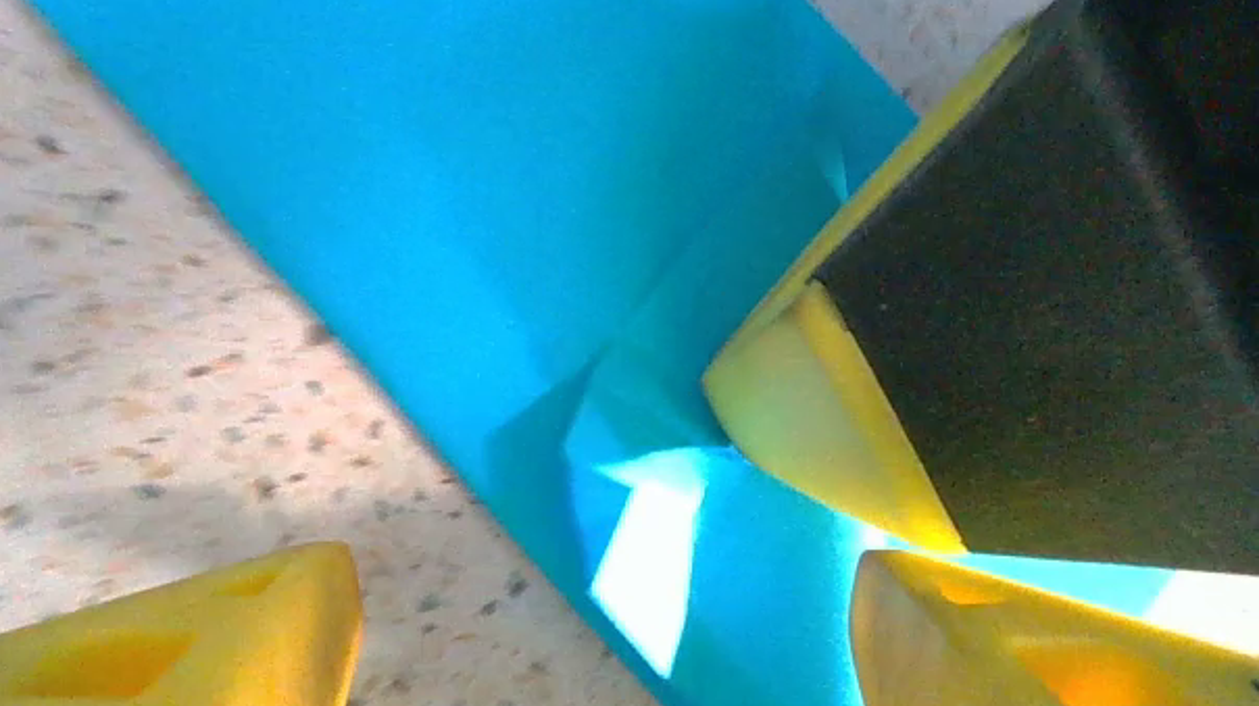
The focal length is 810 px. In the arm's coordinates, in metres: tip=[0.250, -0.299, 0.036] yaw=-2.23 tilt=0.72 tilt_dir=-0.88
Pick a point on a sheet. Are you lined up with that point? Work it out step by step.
Sheet: pixel (449, 109)
Where the gripper would land if lowered vertically: (571, 569)
Gap right in the image ≈ -0.020 m
Gap up in the image ≈ 0.070 m
Image right, in the arm's axes = (cos(yaw), sin(yaw)) = (cos(-2.23), sin(-2.23)) = (-0.612, -0.790)
Image up, in the arm's axes = (-sin(yaw), cos(yaw)) = (0.790, -0.612)
Move = gap right · image right + gap up · image up = -0.020 · (-0.612, -0.790) + 0.070 · (0.790, -0.612) = (0.068, -0.027) m
Target = tip + move = (0.250, -0.299) + (0.068, -0.027) = (0.318, -0.326) m
Distance to move = √(0.068² + (-0.027)²) = 0.073 m
Lined up (within 0.02 m)? 0.073 ≥ 0.02, so no
